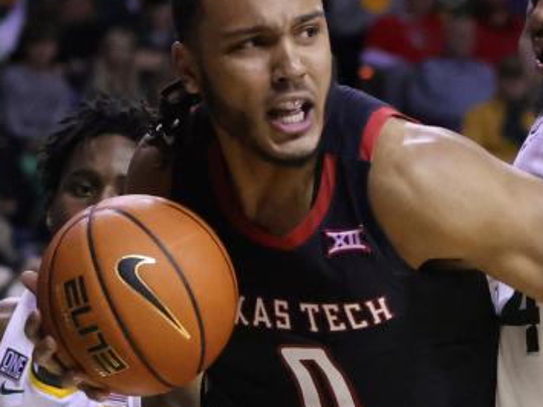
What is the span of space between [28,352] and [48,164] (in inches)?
30.4

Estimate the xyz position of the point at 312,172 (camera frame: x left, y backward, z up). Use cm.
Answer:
(-7, -767, 6)

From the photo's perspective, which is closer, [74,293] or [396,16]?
[74,293]

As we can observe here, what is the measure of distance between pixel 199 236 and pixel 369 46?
717 inches

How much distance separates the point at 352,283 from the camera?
300 inches

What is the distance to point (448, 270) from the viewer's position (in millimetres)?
7760

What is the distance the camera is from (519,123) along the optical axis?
80.9 feet

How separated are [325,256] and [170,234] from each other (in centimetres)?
28

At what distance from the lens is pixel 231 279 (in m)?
7.66

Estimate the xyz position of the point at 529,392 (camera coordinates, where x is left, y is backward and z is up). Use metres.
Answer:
(-0.48, -7.97, -0.35)

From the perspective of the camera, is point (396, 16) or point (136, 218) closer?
point (136, 218)

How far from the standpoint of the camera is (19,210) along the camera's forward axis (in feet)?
72.9

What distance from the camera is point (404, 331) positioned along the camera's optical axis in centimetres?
775

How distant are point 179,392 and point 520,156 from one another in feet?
5.03

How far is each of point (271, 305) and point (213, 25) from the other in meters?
0.53

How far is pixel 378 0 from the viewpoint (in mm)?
26762

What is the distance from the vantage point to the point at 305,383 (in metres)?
7.83

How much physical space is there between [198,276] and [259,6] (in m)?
0.49

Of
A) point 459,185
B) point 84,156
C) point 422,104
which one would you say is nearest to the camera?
point 459,185

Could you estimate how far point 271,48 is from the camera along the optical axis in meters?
7.58

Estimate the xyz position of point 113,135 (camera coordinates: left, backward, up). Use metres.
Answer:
(0.39, -10.64, 0.17)

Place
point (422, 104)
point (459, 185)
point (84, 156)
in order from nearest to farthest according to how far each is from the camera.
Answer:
point (459, 185) < point (84, 156) < point (422, 104)
